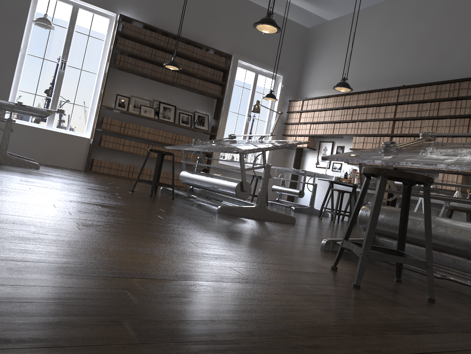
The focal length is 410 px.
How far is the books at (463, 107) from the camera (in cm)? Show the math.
Opposite edges: (464, 99), (462, 114)
Actual span ≈ 21.8 cm
Apparent span = sqrt((464 - 462)^2 + (114 - 99)^2) = 15 px
Depth = focal length * actual span / apparent span = 410 * 21.8 / 15 = 595.9 cm
